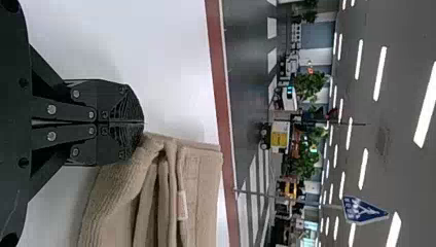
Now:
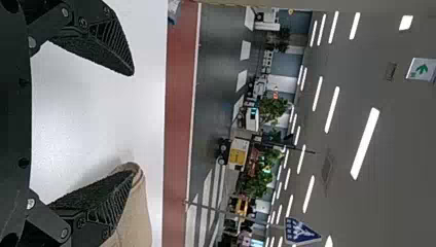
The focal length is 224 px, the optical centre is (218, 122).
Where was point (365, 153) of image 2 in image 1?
[431, 116]
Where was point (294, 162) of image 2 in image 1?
[341, 137]
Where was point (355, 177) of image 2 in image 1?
[420, 145]
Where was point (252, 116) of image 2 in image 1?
[289, 96]
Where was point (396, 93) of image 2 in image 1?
out of view
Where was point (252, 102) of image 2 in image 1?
[286, 81]
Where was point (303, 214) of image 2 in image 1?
[360, 191]
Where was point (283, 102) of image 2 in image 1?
[320, 75]
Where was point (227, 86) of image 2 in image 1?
[258, 69]
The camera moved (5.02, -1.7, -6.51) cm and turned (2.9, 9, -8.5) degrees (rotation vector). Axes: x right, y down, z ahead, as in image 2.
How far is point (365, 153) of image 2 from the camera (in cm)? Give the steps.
Same point in image 1: (431, 116)
Lens distortion: small
Without the rotation = (431, 116) rotated by (-2.9, -9, 8.5) degrees = (371, 153)
Parallax in x = 371 − 365 = 6 px, too small to triangulate
Depth by eye ≈ 363.6 cm
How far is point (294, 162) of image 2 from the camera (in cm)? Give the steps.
Same point in image 1: (341, 137)
Lens distortion: small
Without the rotation = (341, 137) rotated by (-2.9, -9, 8.5) degrees = (295, 161)
Parallax in x = 295 − 294 = 1 px, too small to triangulate
Depth by eye ≈ 983.1 cm
